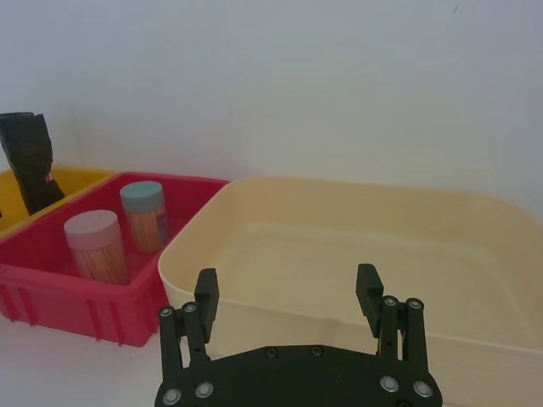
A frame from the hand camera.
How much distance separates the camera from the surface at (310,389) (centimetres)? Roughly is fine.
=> ~10 centimetres
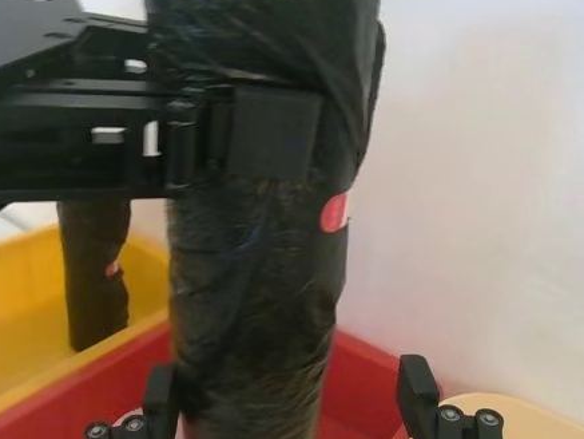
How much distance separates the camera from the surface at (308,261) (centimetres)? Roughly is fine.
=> ~13 centimetres
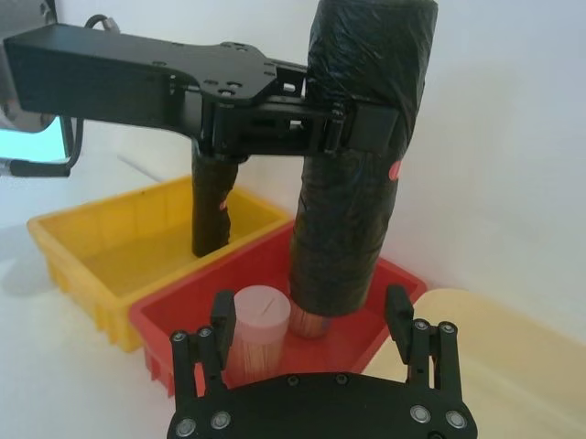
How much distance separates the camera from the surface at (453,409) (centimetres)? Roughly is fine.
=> ~10 centimetres
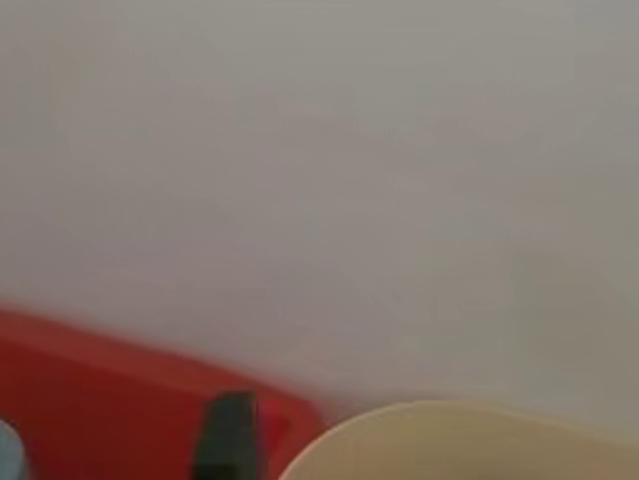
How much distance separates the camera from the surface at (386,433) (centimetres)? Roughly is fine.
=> ~32 centimetres
